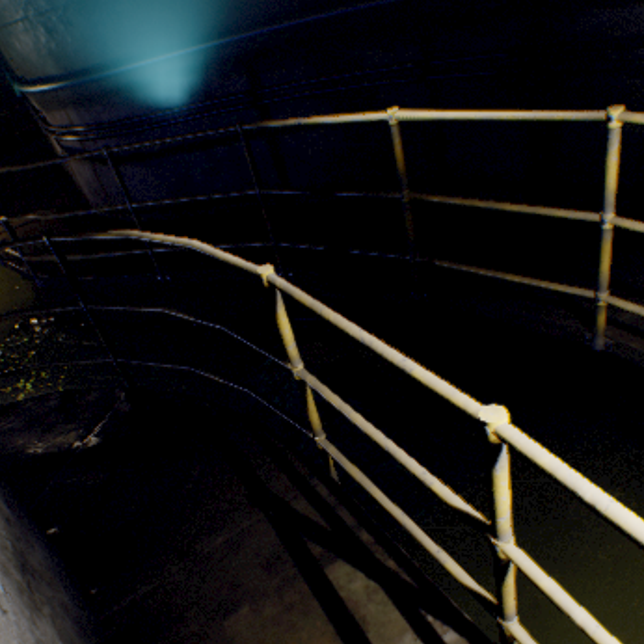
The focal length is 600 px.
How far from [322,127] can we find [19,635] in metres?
5.28

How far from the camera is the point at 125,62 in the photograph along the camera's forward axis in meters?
6.20

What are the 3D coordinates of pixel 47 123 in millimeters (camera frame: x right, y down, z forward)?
(-3550, -2461, 7854)

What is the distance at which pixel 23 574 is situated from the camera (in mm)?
1968

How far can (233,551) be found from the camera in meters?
2.85

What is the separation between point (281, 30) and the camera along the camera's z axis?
18.2 feet

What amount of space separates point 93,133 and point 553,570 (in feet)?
20.9

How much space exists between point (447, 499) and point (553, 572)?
6.51ft

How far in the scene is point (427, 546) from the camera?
2.35 meters

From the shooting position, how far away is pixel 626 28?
13.7ft

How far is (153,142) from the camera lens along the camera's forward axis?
5125 millimetres

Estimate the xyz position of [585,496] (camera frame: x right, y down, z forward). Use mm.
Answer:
(558, 382, 1279)

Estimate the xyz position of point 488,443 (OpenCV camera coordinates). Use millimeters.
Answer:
(426, 328, 1553)

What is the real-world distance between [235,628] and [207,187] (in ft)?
17.4

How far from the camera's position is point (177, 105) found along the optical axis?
6.41 m

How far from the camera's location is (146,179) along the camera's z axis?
7.06m
